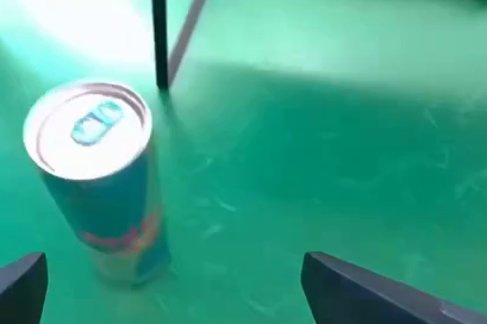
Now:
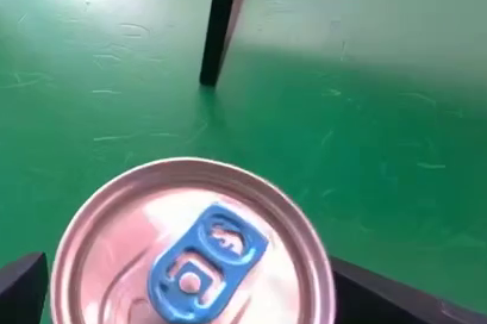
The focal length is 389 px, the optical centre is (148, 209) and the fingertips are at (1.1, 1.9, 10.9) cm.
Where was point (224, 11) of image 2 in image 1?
[162, 24]
